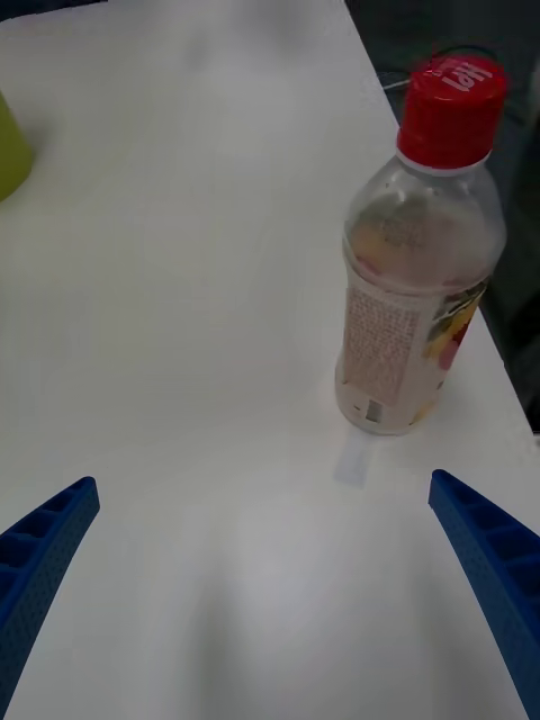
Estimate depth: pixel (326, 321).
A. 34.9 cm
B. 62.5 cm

A. 34.9 cm

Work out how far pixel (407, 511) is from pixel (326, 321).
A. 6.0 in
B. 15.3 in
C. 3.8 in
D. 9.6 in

A. 6.0 in

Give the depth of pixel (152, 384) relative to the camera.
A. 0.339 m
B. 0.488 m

A. 0.339 m

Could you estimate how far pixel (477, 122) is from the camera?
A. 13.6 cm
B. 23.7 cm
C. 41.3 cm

A. 13.6 cm

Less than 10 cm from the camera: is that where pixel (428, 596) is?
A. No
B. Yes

A. No

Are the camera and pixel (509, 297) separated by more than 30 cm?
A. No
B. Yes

B. Yes

